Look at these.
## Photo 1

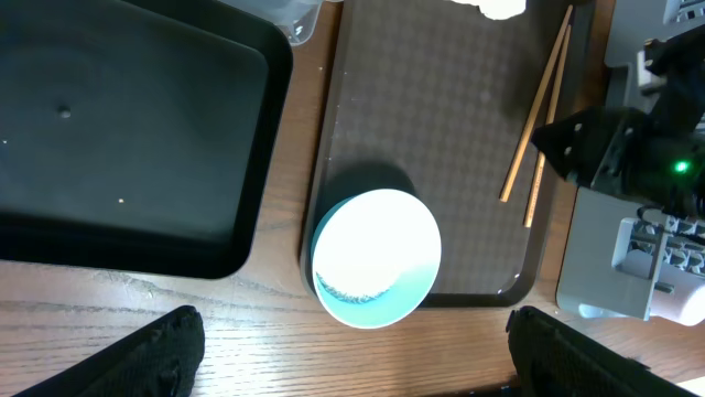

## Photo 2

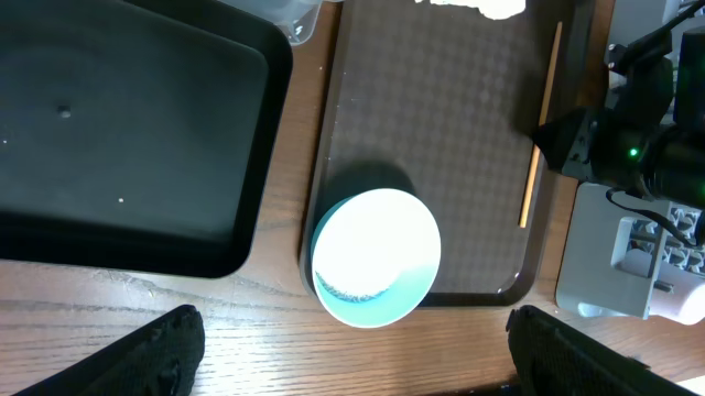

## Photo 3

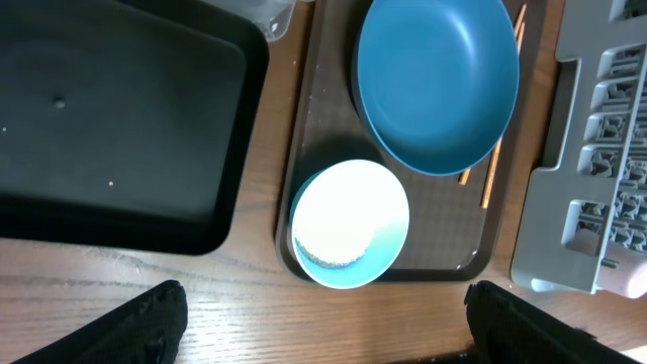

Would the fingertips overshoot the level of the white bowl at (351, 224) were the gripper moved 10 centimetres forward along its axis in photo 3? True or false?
false
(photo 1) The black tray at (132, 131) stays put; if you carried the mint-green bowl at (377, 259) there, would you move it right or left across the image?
left
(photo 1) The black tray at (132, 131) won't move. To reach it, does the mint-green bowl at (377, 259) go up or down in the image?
up
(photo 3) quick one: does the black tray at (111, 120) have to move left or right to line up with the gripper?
right
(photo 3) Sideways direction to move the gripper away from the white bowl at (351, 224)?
left
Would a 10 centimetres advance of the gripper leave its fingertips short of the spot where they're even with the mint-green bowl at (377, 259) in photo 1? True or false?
true
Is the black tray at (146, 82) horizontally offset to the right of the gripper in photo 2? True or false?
false
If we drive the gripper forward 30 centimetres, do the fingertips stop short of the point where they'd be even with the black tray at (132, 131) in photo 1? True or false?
false
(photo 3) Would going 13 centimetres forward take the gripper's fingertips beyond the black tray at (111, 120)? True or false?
false
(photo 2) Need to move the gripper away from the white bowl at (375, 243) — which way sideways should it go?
left
